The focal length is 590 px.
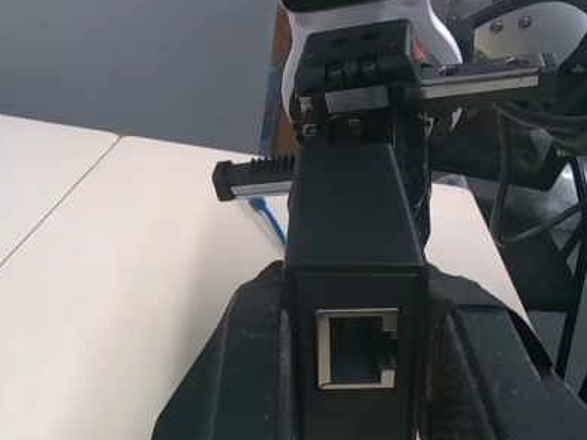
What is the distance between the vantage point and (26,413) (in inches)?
11.77

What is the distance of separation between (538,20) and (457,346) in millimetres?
233

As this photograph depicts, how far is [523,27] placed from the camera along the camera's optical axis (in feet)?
0.85

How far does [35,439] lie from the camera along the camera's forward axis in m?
0.29

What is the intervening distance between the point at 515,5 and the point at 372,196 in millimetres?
182

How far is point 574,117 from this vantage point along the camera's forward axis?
26.0cm

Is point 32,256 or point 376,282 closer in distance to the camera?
point 376,282

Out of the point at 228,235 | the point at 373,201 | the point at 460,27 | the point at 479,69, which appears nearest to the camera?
the point at 373,201

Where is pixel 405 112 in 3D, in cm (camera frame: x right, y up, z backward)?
(3.3, 3.2, -17.7)

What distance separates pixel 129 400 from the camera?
12.41 inches

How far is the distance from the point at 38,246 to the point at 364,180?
37.9 centimetres

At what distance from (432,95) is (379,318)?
111mm

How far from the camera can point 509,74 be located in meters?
0.17

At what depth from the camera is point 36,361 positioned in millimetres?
331

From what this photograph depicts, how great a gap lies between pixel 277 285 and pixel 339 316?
10 millimetres

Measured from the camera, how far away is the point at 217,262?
44.5cm

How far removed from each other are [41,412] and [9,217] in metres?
0.21

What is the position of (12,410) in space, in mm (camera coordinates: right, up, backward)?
(-143, -98, -299)

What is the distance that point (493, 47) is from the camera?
0.27 meters

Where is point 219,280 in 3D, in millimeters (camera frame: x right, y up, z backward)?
(-53, -44, -426)

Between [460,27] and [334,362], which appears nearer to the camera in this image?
[334,362]

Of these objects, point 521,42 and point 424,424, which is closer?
point 424,424

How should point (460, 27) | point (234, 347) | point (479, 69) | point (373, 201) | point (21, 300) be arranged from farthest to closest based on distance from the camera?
point (21, 300) → point (460, 27) → point (479, 69) → point (373, 201) → point (234, 347)
